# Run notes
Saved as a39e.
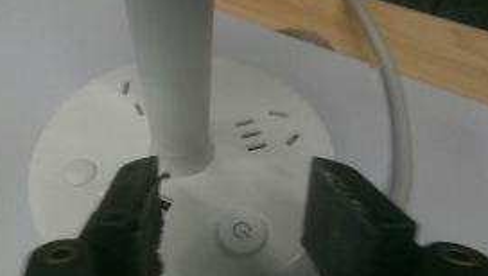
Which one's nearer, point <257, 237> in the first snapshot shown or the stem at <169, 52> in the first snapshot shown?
The stem at <169, 52> in the first snapshot shown, it seems.
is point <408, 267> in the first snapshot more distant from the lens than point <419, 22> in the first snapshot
nope
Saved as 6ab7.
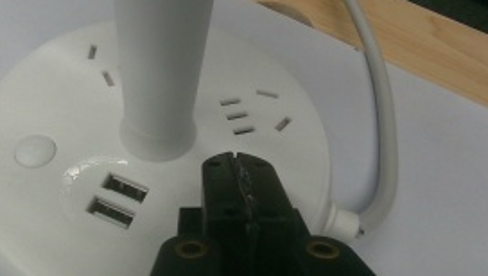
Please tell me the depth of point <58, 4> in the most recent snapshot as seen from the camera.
Its depth is about 19.4 centimeters.
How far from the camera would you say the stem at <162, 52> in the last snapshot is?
It's roughly 8.9 centimeters from the lens.
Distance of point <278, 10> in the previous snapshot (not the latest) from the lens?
About 30.0 centimeters.
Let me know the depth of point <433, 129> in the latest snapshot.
About 19.8 centimeters.
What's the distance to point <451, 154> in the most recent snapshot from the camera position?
About 19.1 centimeters from the camera.
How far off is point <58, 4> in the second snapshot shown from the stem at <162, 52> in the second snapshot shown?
Roughly 13.9 centimeters.
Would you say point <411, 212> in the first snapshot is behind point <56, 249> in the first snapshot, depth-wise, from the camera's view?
yep
